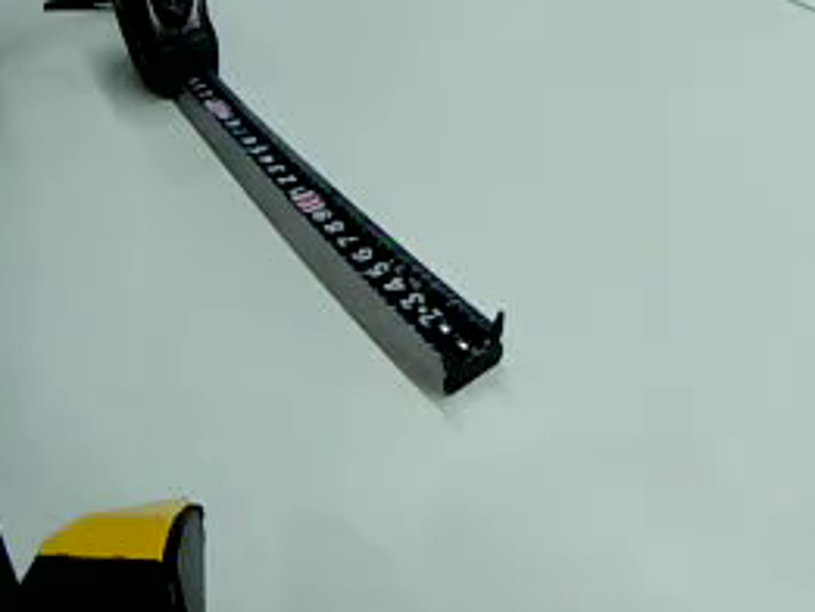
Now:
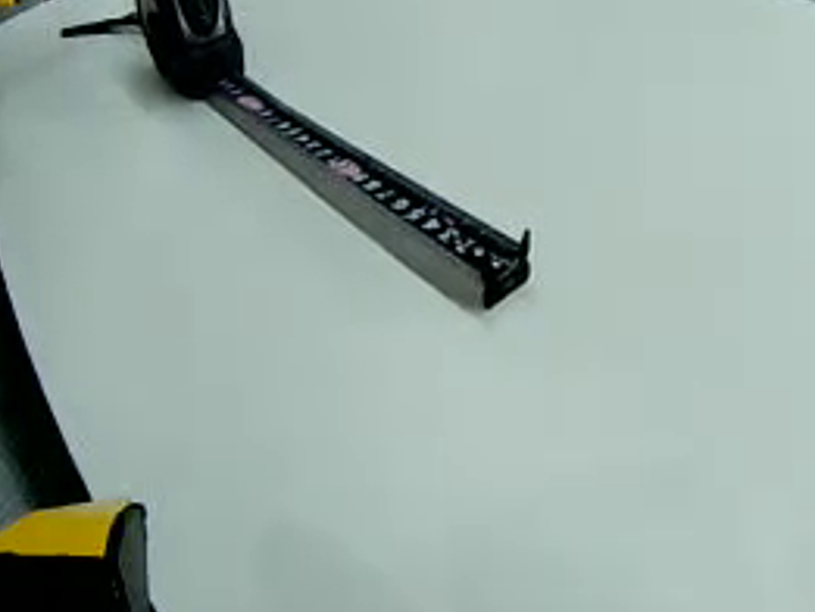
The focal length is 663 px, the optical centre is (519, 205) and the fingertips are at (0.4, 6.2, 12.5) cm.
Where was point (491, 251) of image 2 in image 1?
[459, 329]
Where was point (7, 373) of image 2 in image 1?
out of view
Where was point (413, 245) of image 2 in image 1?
[373, 309]
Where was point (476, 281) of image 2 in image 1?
[437, 364]
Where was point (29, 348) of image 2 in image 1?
out of view
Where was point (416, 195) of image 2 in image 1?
[382, 245]
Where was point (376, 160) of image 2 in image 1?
[342, 196]
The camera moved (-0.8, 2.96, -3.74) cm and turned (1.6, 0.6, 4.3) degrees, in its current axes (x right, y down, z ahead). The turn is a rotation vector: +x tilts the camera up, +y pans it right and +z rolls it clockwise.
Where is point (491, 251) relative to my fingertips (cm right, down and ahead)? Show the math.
Same point in image 1: (459, 329)
Lens distortion: small
Corrected for the turn = (459, 329) rotated by (-1.6, -0.6, -4.3) degrees = (462, 353)
Shift in y = 353 - 251 = 102 px
Pixels from centre = 353 - 205 = 148 px
Depth = (focal length * move down - pixels from centre * move ahead) / shift = (663 * 2.96 - 148 * (-3.74)) / 102 = (1962.48 - (-553.52)) / 102 = 2516 / 102 = 24.7 cm
Right of the camera = (x - centre x) * depth / focal length = (491 - 519) * 24.7 / 663 = -1.0 cm
Down from the camera = (y - centre y) * depth / focal length = (251 - 205) * 24.7 / 663 = 1.7 cm
From the fingertips = (right, down, depth) - fingertips = (-1.0, 1.7, 24.7) - (0.4, 6.2, 12.5) = (-1.4, -4.5, 12.2) cm
Between the fingers? no
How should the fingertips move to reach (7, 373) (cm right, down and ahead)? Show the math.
Same point in image 1: out of view, so can't triangulate
Depth ~ 22.8 cm
Right of the camera ~ -23.3 cm
Down from the camera ~ 7.6 cm
From the fingertips = (right, down, depth) - fingertips = (-23.3, 7.6, 22.8) - (0.4, 6.2, 12.5) = (-23.7, 1.4, 10.3) cm
Between the fingers? no
